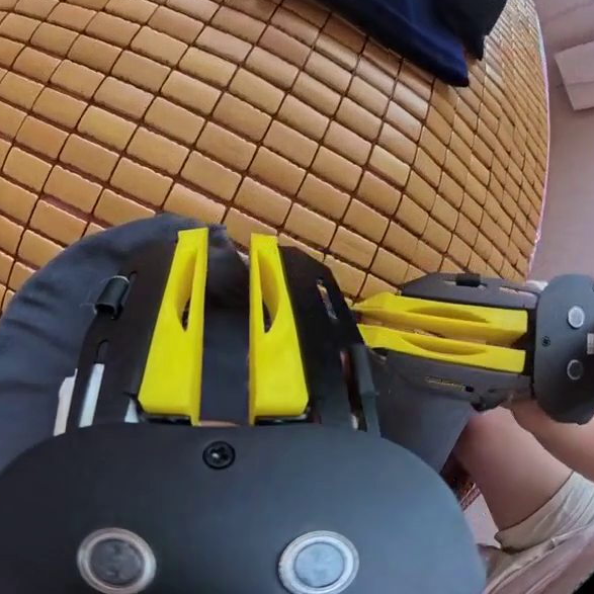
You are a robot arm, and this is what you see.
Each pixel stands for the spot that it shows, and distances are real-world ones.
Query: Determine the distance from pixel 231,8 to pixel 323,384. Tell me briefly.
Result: The straight-line distance between pixel 231,8 and pixel 323,384 is 244 millimeters.
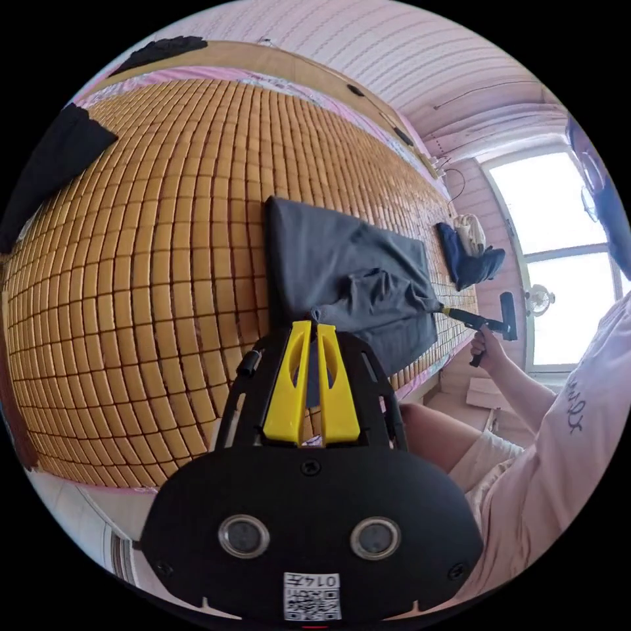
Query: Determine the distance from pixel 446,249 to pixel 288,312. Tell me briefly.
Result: The straight-line distance between pixel 446,249 and pixel 288,312 is 776 millimeters.
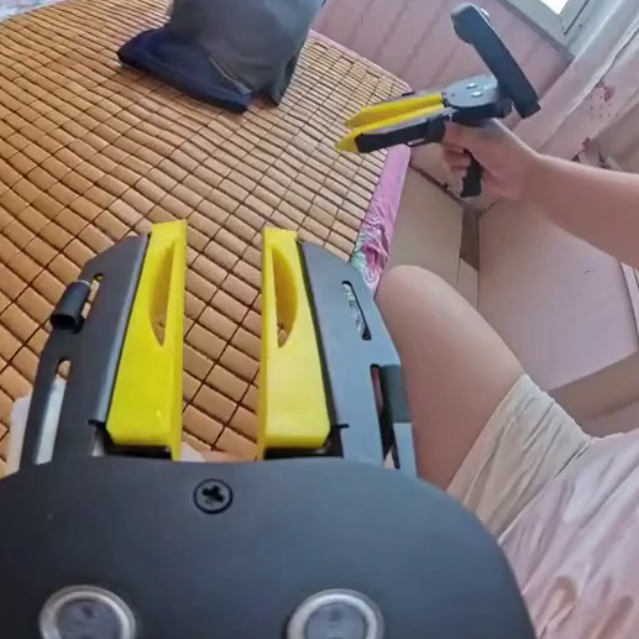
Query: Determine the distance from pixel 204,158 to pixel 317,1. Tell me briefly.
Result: The straight-line distance between pixel 204,158 and pixel 317,1 is 480 millimeters.
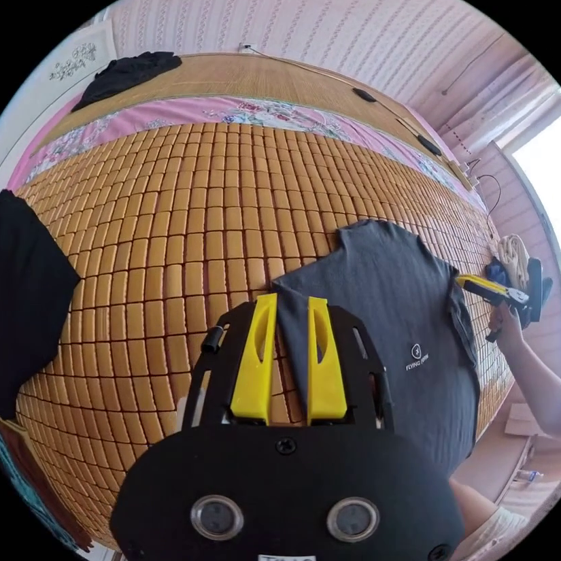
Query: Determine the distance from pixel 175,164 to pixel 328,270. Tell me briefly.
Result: The straight-line distance between pixel 175,164 and pixel 328,270 is 312 millimeters.
